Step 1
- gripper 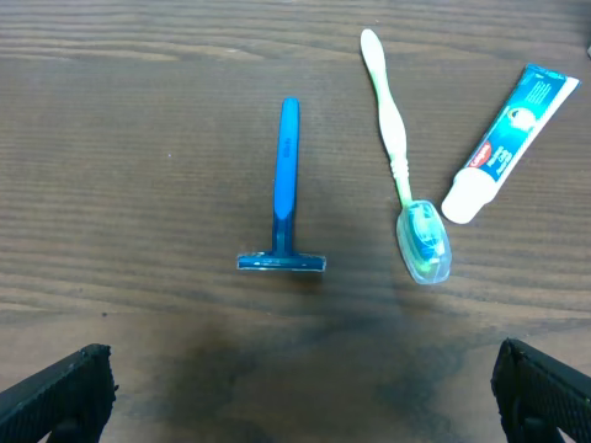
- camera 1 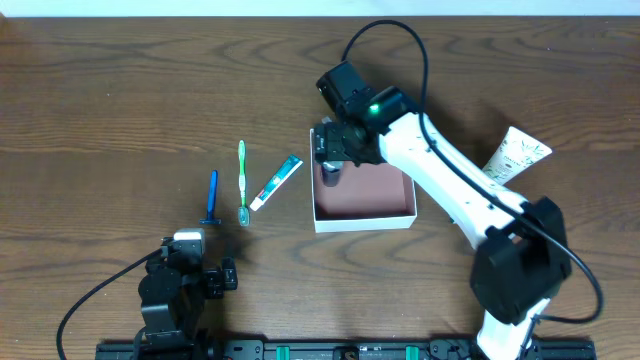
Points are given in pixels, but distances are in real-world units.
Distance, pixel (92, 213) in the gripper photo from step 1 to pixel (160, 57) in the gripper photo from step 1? ~12.9 centimeters
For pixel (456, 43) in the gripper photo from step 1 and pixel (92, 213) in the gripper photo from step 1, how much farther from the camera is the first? ~6.6 centimeters
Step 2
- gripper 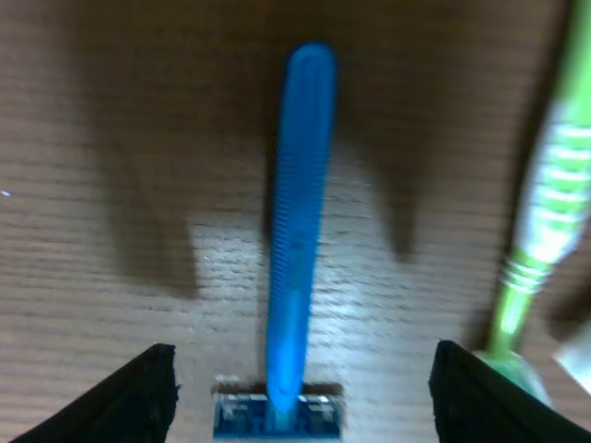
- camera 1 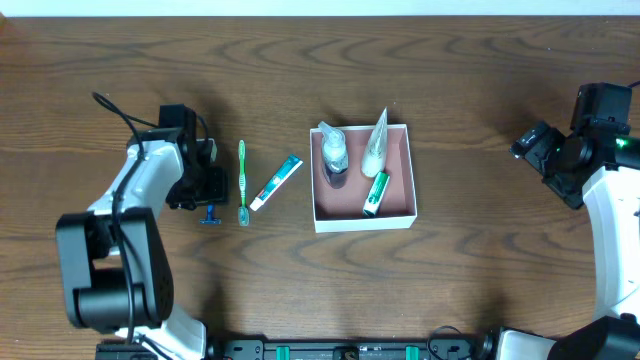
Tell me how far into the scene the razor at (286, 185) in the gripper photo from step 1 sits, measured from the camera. ~20.8 centimeters
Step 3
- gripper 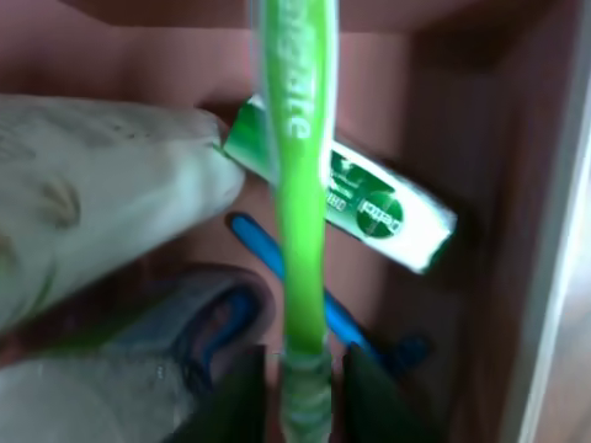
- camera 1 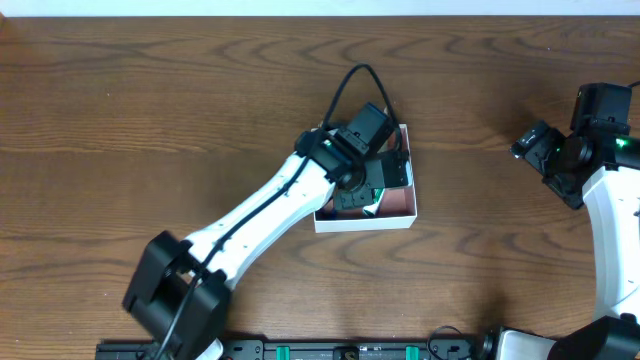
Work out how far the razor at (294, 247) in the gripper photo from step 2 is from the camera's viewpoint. ~9.6 centimeters
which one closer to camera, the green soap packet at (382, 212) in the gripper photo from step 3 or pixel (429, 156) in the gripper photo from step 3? The green soap packet at (382, 212) in the gripper photo from step 3
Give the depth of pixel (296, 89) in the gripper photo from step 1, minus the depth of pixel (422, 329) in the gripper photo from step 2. 14.0 centimeters
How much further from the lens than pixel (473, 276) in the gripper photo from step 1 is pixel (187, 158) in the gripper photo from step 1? ~3.9 centimeters
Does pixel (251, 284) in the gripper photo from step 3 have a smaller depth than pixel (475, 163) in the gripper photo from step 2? No
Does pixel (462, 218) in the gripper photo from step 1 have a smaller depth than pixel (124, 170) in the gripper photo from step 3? No
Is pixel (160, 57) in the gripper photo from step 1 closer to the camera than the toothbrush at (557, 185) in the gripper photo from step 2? No
